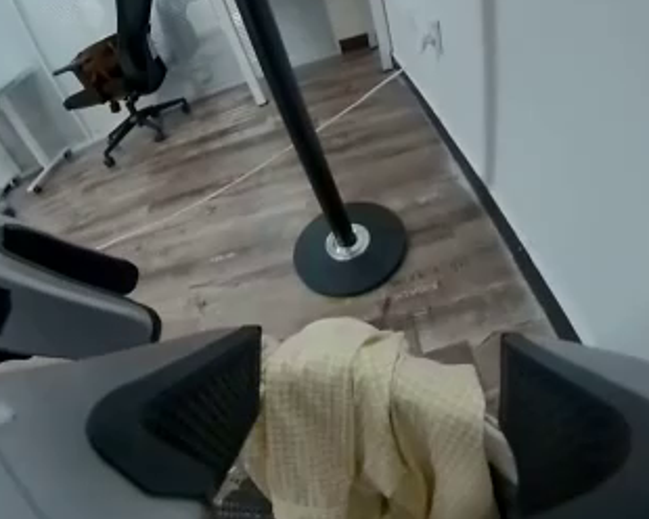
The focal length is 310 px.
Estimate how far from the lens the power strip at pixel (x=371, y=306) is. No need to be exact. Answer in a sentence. This image doesn't seem to have a power strip in it.
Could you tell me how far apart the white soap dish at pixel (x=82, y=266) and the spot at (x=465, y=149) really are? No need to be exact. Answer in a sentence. This image doesn't seem to have a white soap dish in it.
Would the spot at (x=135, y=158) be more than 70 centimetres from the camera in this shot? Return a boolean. true
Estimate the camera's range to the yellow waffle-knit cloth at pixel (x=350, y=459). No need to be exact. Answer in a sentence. The yellow waffle-knit cloth at pixel (x=350, y=459) has a depth from the camera of 23 centimetres.
